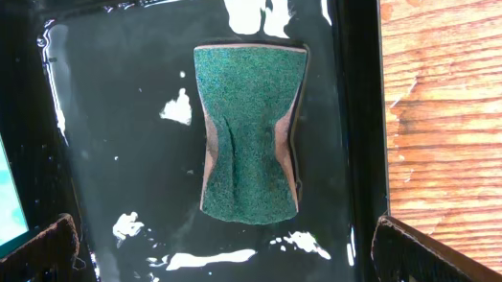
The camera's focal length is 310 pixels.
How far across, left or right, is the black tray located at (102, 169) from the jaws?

Just about 7.8 cm left.

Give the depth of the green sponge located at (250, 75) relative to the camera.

15.3 cm, roughly.

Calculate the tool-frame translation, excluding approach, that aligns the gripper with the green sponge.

Adjust 1.3 cm right and 2.7 cm up.

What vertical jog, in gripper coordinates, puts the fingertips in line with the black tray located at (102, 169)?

It's 4.1 cm down.

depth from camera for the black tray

19.9 cm or so.

